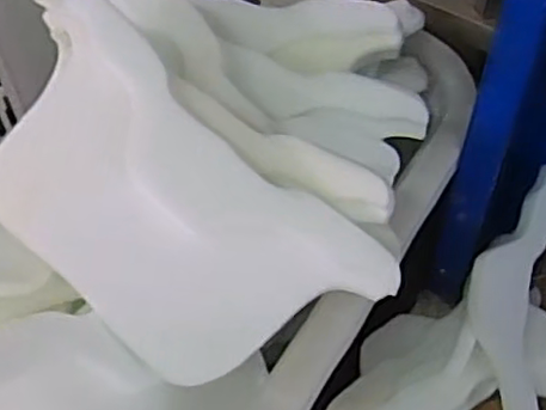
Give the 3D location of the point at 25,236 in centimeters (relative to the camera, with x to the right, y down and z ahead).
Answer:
(-14.0, 1.7, 45.3)

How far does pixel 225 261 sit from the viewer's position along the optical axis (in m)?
0.453

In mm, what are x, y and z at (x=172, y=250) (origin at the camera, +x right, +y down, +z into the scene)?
(-58, 26, 454)

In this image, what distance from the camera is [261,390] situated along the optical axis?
0.457m

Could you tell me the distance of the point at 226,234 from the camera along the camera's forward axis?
1.488 feet

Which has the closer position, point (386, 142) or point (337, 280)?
point (337, 280)

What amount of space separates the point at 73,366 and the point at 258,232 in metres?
0.124

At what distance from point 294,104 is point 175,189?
0.137 meters

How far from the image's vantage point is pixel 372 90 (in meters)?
0.547

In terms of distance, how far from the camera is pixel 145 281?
452 millimetres

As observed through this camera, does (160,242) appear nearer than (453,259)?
Yes

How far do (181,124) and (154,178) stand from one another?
0.117 feet

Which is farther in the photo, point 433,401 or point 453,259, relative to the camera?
point 453,259

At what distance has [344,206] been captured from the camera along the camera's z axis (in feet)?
1.490

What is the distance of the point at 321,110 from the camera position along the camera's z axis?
55.1 centimetres

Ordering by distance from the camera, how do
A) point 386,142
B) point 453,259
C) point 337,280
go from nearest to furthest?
1. point 337,280
2. point 386,142
3. point 453,259

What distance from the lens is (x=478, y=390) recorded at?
1.839 feet

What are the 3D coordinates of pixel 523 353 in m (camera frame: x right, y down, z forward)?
(0.188, 0.111, 0.571)

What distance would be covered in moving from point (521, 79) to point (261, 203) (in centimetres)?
19.2

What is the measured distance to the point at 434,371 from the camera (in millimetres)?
554

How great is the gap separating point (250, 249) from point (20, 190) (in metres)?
0.136

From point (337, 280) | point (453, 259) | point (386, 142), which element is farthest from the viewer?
point (453, 259)
